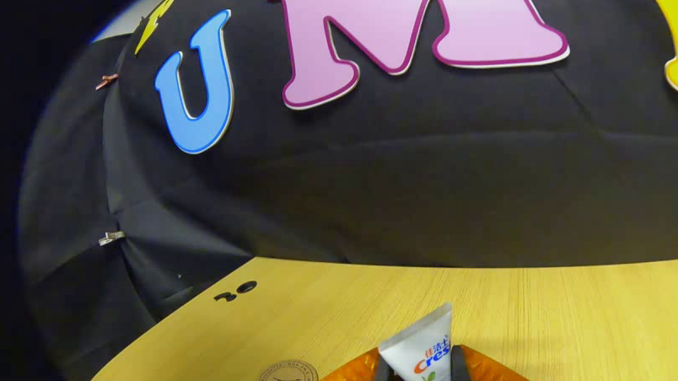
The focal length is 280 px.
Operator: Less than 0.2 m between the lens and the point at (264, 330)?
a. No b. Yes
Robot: a
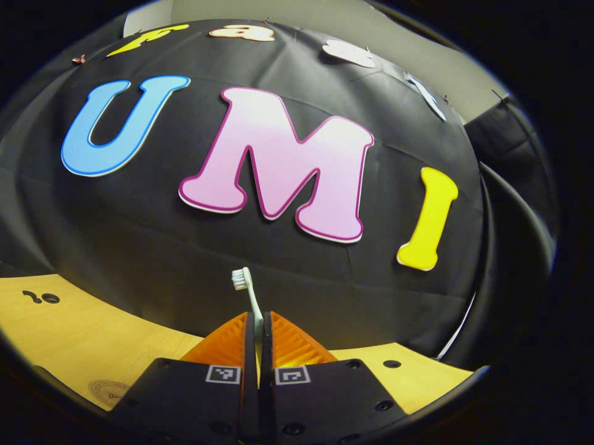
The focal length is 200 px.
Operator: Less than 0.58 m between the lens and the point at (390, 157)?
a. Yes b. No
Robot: a
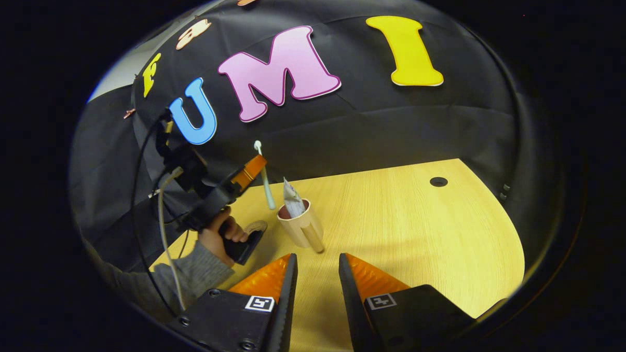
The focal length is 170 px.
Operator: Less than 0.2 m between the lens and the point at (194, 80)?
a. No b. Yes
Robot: a
